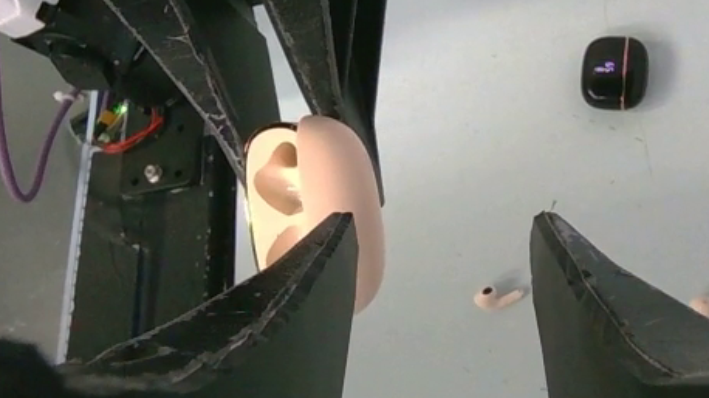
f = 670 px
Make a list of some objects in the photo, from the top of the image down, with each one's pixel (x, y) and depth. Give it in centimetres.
small beige plastic piece: [307, 172]; 17.3 cm
small beige plastic piece: [489, 298]; 43.6 cm

